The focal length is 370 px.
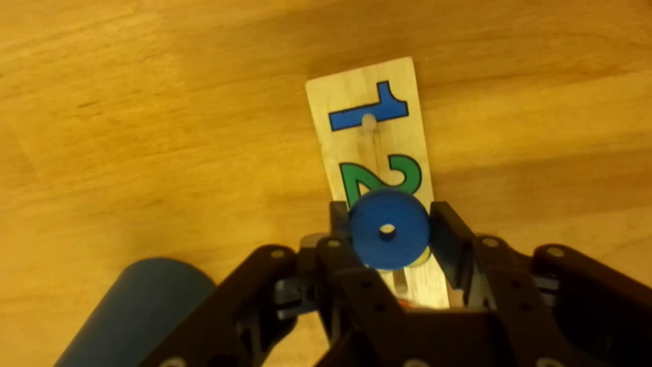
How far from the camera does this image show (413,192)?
0.212 m

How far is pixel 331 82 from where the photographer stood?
195mm

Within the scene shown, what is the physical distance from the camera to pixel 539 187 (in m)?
0.212

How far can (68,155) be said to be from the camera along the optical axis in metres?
0.225

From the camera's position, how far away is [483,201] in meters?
0.217

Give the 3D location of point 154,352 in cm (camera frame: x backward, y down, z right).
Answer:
(-8.0, 3.6, -3.7)

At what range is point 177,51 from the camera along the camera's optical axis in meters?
0.199

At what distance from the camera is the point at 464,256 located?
5.24 inches

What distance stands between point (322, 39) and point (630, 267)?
22.5 cm

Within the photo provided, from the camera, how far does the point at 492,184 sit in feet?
0.698

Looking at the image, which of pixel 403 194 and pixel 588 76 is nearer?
pixel 403 194

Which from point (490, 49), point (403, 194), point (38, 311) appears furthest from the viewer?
point (38, 311)

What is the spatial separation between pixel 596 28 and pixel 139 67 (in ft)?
0.766

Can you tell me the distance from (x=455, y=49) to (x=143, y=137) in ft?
0.586

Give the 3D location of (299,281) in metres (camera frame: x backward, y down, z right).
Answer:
(-0.114, 0.029, -0.008)

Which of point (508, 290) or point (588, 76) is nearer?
point (508, 290)

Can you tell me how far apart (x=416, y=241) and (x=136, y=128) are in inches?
6.62

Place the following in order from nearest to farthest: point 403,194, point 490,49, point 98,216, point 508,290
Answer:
point 508,290, point 403,194, point 490,49, point 98,216

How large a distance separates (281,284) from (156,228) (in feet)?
0.532

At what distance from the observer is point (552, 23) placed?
0.181 m

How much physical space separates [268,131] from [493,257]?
0.137 meters

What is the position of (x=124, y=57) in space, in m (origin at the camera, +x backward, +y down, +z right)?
(-0.202, -0.069, -0.109)

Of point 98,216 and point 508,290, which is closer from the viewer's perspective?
point 508,290
